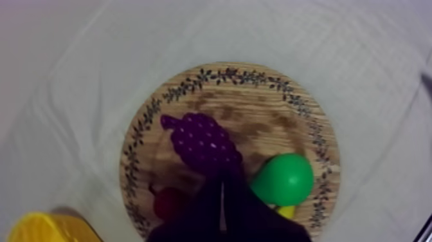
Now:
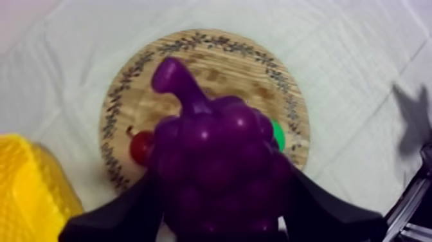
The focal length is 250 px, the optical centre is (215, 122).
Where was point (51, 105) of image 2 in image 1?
[71, 168]
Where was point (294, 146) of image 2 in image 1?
[324, 174]
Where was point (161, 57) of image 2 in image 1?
[169, 104]
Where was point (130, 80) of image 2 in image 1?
[142, 134]
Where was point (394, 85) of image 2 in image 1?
[423, 75]
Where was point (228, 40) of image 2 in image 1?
[236, 71]
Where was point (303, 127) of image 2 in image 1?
[331, 151]
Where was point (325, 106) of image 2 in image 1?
[353, 121]
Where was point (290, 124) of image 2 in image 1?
[318, 151]
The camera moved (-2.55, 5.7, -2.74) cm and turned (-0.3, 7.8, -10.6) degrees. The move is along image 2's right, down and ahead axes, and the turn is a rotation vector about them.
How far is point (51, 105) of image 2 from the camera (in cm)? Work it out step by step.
Same point in image 1: (71, 168)
Lens distortion: too large to triangulate
Estimated depth ≈ 37.2 cm
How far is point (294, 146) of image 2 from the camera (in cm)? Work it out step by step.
Same point in image 1: (324, 174)
Lens distortion: too large to triangulate
Estimated depth ≈ 36.5 cm
